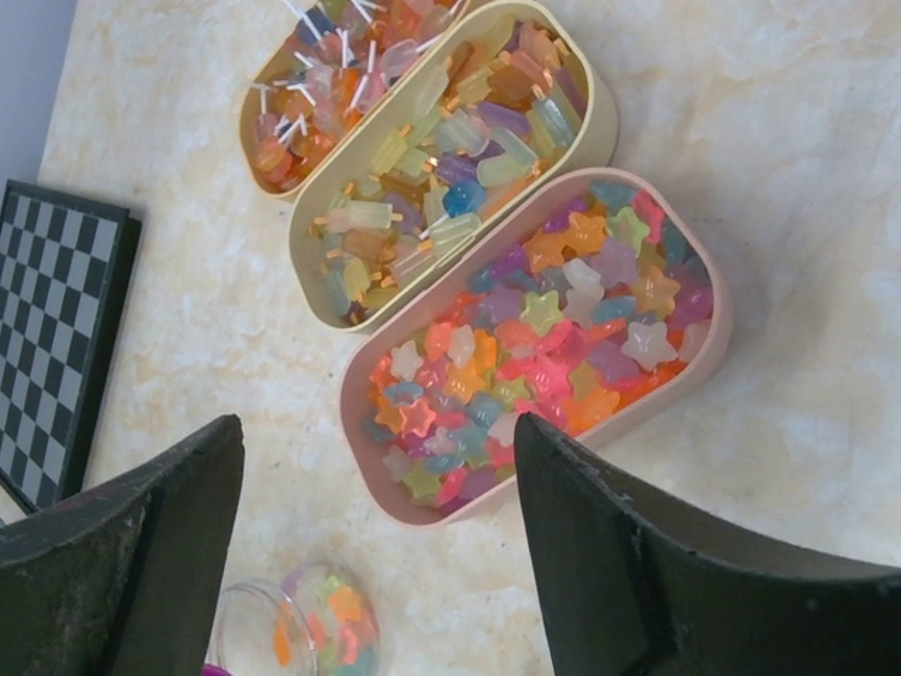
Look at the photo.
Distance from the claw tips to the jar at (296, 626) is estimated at 27.3 cm.
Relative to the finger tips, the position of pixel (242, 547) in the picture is lower.
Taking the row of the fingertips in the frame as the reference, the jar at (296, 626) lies below it.
